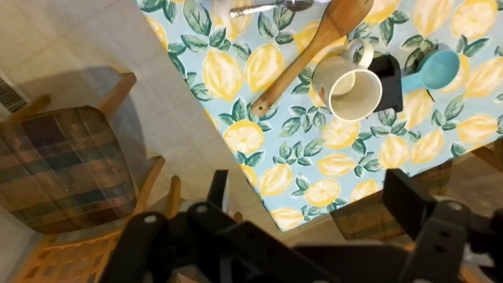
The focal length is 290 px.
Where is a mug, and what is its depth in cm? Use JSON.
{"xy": [348, 85], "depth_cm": 49.6}
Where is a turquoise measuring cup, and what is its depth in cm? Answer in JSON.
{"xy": [435, 74], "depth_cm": 51.8}
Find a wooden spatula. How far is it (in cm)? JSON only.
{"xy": [346, 12], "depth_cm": 45.2}
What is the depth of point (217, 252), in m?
0.097
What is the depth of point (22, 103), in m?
1.246
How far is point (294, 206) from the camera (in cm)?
67.1
